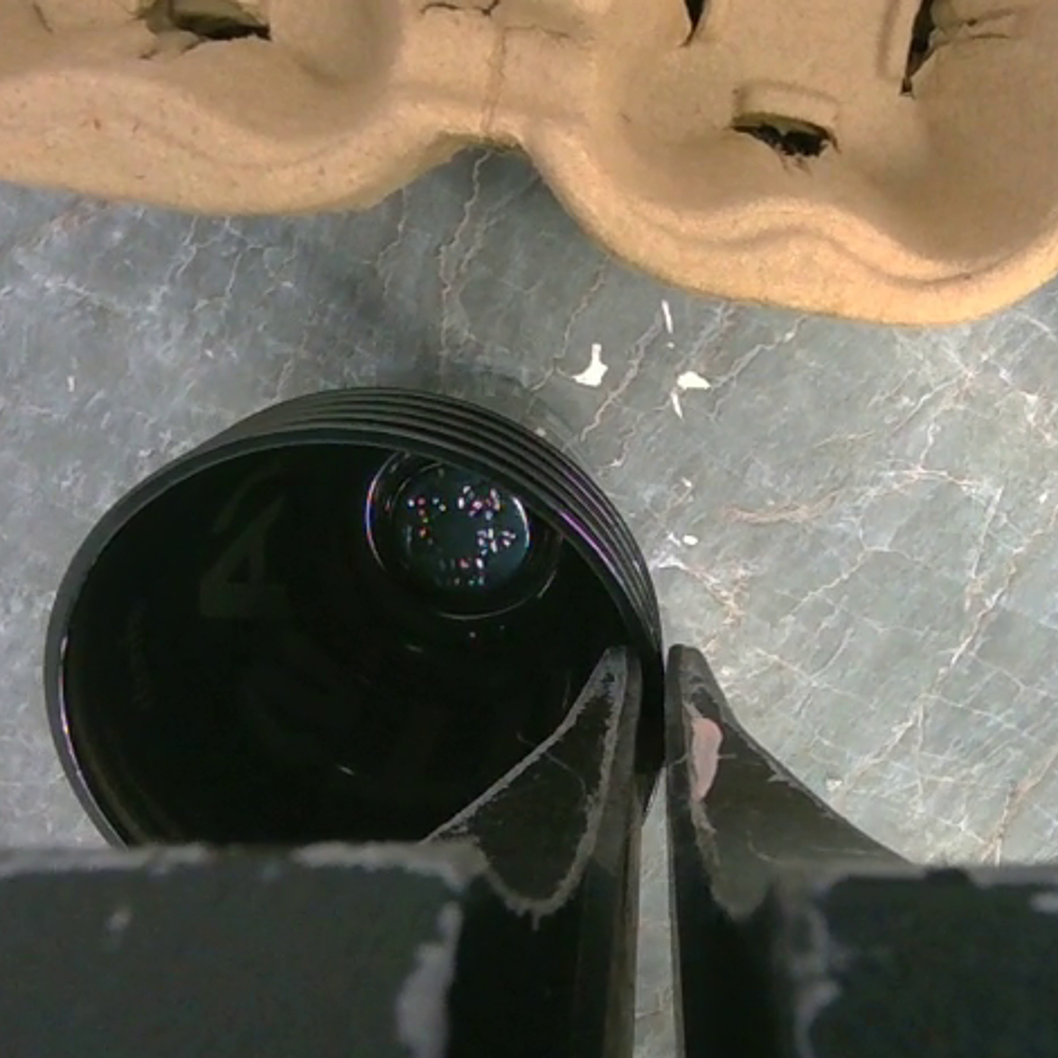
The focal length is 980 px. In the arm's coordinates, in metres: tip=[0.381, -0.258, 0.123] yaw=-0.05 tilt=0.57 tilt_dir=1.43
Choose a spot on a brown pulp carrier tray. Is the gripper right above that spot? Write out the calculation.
Brown pulp carrier tray: pixel (858, 158)
Where the gripper would land: (629, 485)
Offset right in the picture ~ 0.045 m
Offset up in the picture ~ 0.077 m
Picture right, in the arm's axes = (cos(yaw), sin(yaw)) = (cos(-0.05), sin(-0.05)) = (0.999, -0.050)
Picture up, in the arm's axes = (-sin(yaw), cos(yaw)) = (0.050, 0.999)
Move = offset right * picture right + offset up * picture up = 0.045 * (0.999, -0.050) + 0.077 * (0.050, 0.999) = (0.049, 0.075) m
Goal = tip + move = (0.381, -0.258) + (0.049, 0.075) = (0.430, -0.183) m
Distance to move = sqrt(0.049**2 + 0.075**2) = 0.090 m
Lined up (within 0.02 m)? 0.090 >= 0.02, so no
